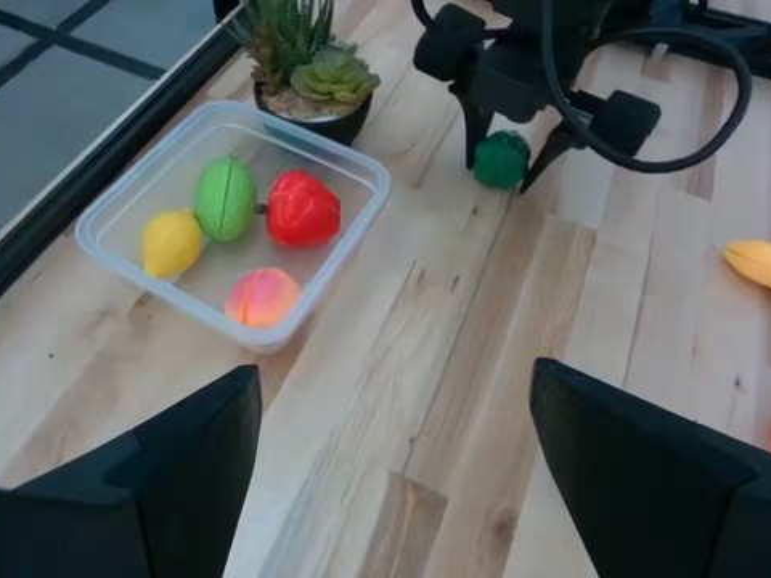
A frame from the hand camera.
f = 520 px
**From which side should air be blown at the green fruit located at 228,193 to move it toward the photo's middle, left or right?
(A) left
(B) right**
A

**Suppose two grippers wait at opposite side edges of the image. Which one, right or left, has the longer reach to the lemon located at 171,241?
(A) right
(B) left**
A

